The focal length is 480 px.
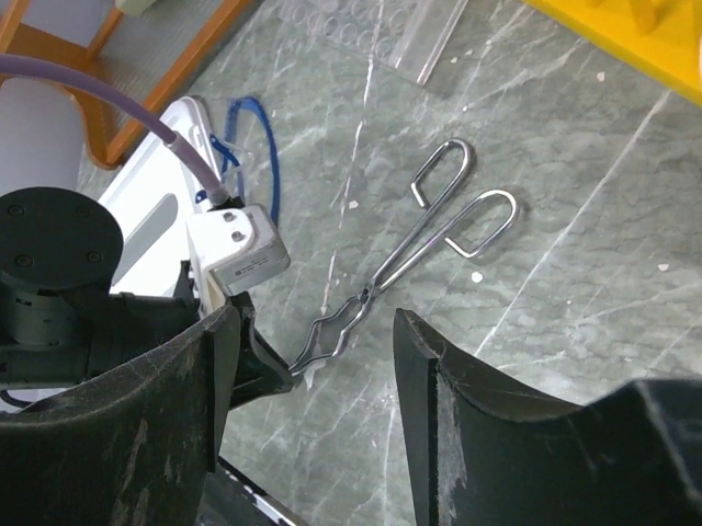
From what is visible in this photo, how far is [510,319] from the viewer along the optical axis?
0.942ft

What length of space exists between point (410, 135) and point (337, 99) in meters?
0.080

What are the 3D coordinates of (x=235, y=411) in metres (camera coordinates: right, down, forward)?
(-0.108, 0.137, 0.436)

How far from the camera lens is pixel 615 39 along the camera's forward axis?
248mm

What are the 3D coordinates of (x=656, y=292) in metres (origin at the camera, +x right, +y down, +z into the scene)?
(0.153, 0.015, 0.243)

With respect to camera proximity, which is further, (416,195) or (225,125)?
(225,125)

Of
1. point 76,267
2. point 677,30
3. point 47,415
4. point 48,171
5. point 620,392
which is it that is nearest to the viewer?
point 620,392

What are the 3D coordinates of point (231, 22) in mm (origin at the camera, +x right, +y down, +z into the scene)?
(-114, -230, 447)

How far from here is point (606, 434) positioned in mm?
44

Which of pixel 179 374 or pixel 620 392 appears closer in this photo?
pixel 620 392

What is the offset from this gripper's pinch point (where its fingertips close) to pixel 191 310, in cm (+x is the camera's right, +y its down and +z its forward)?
(-8.9, 1.2, 14.6)

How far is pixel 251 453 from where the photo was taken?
0.419m

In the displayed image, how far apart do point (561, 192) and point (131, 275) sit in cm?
45.4

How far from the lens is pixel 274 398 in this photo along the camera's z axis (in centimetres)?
40.4

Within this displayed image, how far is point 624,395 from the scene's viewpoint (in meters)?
0.042

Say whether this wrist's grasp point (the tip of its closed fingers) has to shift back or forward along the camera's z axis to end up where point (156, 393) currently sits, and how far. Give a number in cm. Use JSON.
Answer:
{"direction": "back", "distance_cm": 6.3}

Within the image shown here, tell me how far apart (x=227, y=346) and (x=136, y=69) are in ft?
1.748

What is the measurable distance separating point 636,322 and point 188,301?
0.836 ft

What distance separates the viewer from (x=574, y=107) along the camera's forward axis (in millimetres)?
271

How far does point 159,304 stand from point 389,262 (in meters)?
0.157

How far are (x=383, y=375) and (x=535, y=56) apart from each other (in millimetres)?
228

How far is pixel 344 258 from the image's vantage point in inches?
14.40

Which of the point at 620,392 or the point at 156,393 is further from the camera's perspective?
the point at 156,393

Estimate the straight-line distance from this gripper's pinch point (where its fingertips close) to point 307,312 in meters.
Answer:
0.240

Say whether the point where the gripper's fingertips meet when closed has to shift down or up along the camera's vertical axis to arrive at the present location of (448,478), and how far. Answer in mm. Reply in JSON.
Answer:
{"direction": "down", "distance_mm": 21}

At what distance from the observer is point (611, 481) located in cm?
4.3

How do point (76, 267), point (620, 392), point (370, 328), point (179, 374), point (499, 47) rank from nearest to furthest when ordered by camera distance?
point (620, 392)
point (179, 374)
point (76, 267)
point (499, 47)
point (370, 328)
